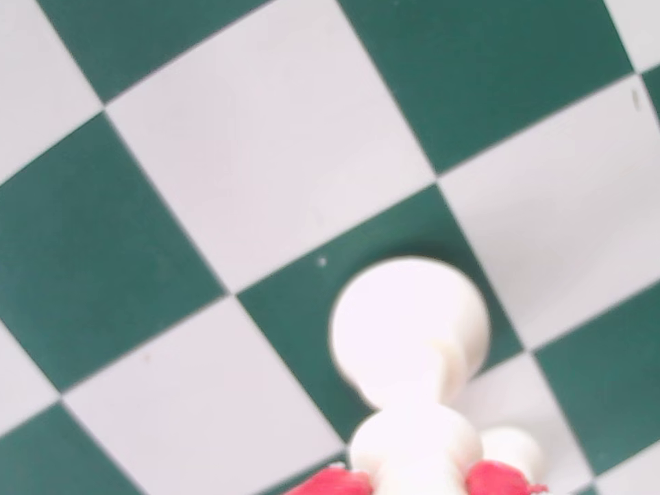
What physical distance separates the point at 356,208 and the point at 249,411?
0.04 m

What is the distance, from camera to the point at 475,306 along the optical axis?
12.8cm

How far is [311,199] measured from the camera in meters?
0.13

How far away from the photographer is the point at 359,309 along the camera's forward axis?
0.415 feet

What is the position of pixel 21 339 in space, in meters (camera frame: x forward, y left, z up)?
(0.132, 0.052, -0.015)

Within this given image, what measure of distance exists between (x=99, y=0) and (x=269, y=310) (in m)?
0.06

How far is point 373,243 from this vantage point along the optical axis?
0.13m

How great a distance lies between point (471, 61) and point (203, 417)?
74 millimetres

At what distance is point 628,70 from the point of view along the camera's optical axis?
0.12 m

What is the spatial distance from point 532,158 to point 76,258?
73mm

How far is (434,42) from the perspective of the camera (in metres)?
0.12

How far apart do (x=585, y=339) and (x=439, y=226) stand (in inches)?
1.39

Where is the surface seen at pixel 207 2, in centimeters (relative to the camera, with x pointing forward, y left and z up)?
(11.3, 1.8, 3.5)

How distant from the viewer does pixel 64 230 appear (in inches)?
4.94

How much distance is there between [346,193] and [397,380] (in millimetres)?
29

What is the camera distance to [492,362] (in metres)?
0.14

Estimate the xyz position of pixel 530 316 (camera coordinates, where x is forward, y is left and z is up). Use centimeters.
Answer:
(14.0, -3.4, -1.1)

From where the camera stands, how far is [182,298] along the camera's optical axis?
0.434 ft
